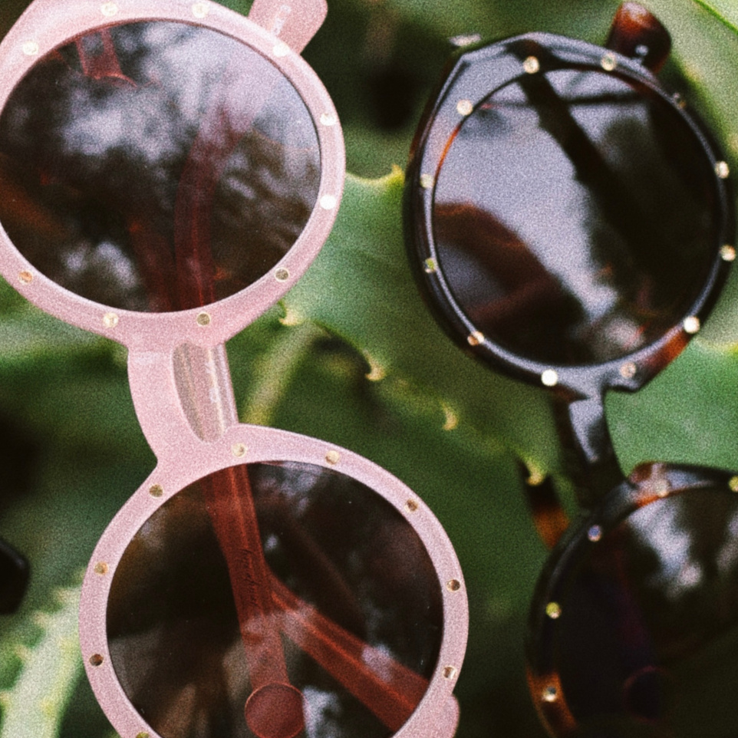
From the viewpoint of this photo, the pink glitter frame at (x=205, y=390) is 24.6 cm away.
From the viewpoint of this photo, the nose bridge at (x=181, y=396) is 25.1 cm away.
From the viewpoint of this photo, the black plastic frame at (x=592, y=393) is 24.6 cm away.
